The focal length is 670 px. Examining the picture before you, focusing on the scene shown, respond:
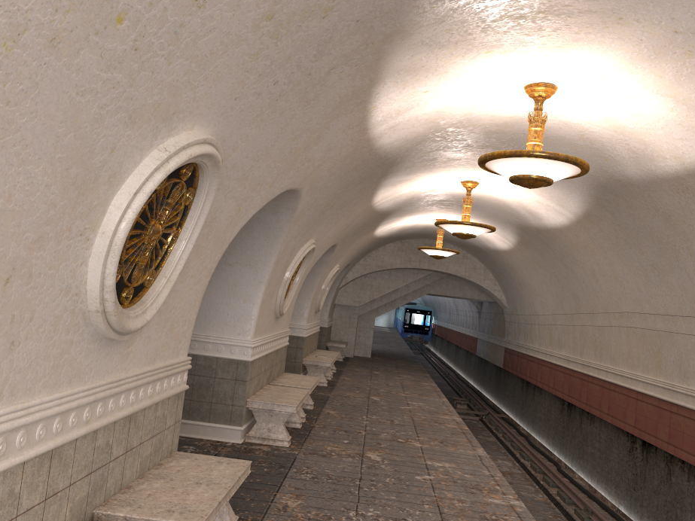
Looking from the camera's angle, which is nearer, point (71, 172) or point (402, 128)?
point (71, 172)

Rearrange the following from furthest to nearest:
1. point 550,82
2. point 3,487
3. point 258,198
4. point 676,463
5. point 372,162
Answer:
point 676,463, point 372,162, point 550,82, point 258,198, point 3,487

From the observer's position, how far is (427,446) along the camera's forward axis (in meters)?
8.98

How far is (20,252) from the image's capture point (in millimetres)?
2550

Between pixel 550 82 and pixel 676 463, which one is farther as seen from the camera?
pixel 676 463

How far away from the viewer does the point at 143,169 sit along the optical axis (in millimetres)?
3184

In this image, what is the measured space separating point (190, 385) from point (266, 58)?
5.30 m

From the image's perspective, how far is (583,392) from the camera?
42.1 feet

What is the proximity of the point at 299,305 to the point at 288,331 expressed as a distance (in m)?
2.91

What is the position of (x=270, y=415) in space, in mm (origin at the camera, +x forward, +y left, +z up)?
(8077, 926, -1877)

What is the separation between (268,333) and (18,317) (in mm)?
6520

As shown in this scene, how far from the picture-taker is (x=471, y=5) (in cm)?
438

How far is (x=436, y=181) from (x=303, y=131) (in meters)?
6.09

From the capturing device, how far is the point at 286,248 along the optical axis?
815cm

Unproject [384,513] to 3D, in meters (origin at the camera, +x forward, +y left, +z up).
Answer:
(5.87, -0.33, -2.23)

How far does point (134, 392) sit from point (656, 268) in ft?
24.0

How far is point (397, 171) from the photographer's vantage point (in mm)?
9289

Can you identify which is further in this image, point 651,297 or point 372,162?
point 651,297

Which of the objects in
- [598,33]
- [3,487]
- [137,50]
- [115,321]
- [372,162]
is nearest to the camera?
[137,50]

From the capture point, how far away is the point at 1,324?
257 centimetres

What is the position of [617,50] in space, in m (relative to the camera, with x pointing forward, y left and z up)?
(5.16, -2.10, 1.63)

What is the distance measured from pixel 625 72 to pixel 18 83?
487 cm

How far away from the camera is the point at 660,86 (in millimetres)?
5521
